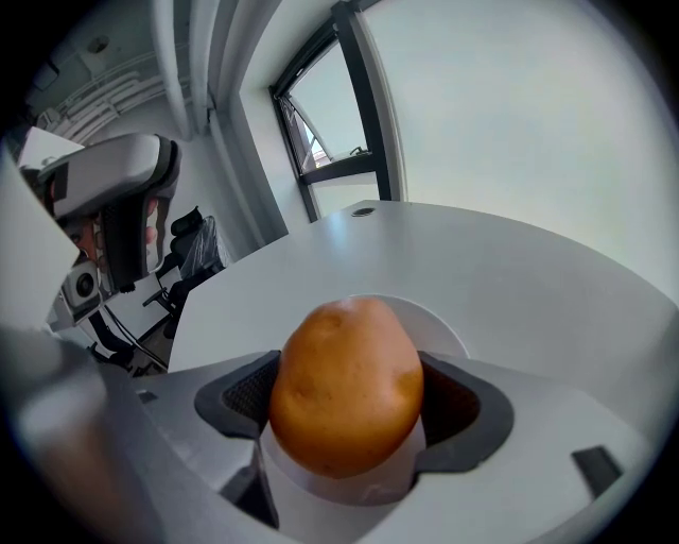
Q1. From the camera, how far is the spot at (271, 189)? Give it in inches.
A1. 47.1 inches

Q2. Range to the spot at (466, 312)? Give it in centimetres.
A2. 12.0 centimetres

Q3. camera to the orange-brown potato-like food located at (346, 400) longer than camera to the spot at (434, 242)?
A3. No

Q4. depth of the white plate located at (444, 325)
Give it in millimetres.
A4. 113 millimetres

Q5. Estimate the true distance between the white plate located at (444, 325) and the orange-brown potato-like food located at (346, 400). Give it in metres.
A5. 0.102 metres

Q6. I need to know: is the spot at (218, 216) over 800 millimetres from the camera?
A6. Yes

